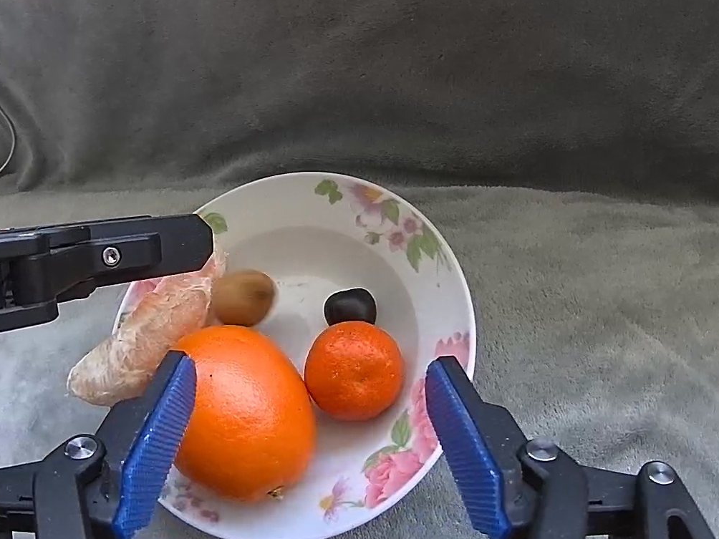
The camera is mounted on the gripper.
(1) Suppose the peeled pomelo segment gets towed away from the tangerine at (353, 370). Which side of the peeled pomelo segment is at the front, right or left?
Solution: left
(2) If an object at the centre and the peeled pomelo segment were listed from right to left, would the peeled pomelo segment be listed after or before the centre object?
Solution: after
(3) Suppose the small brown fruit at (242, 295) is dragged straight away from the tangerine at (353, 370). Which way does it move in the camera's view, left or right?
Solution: left
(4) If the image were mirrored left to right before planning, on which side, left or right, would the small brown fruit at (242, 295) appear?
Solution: right
